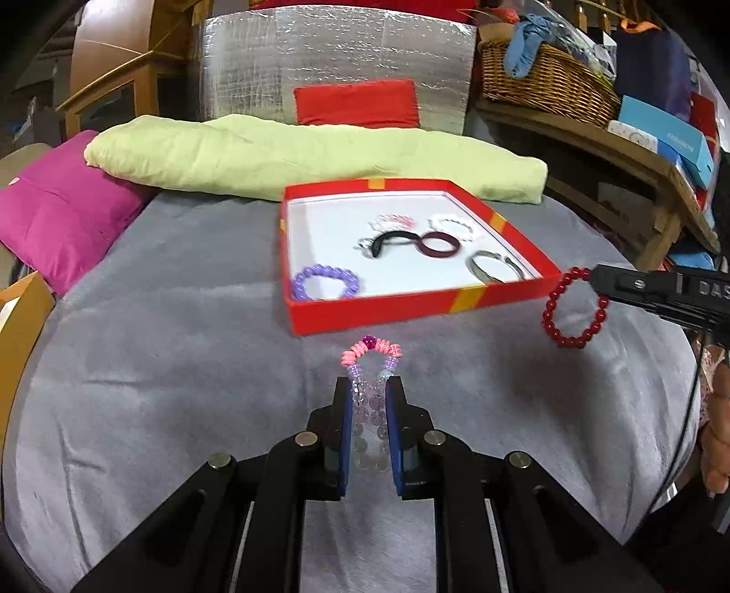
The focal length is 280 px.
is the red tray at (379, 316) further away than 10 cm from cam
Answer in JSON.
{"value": true}
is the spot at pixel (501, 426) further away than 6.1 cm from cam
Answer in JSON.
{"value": true}
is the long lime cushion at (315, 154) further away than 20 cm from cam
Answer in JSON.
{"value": true}
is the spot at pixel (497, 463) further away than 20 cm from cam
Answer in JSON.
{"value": false}
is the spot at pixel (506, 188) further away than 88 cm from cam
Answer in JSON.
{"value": false}
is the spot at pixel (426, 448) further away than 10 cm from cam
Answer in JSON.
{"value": false}
